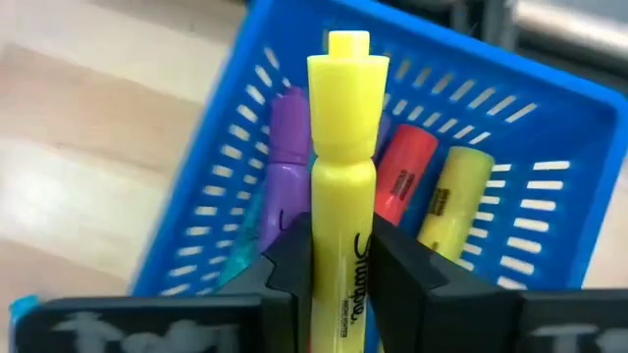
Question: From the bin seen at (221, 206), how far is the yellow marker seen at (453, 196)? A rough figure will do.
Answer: Roughly 9 centimeters.

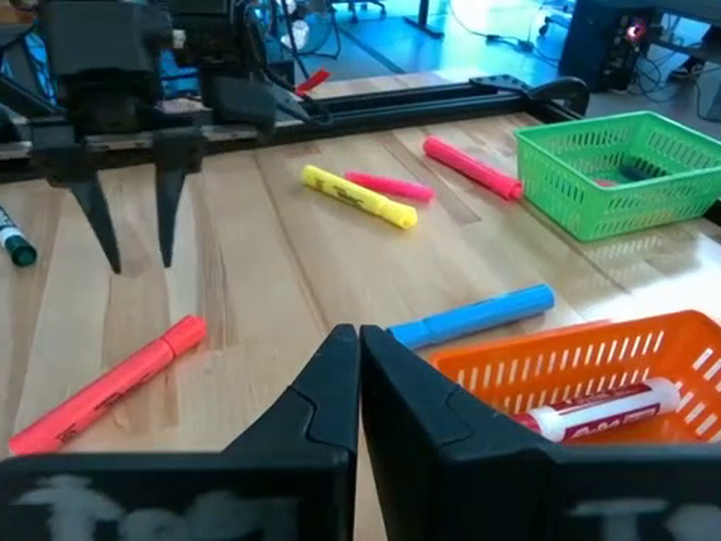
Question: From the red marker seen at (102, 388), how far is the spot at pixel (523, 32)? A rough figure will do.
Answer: Roughly 452 centimeters.

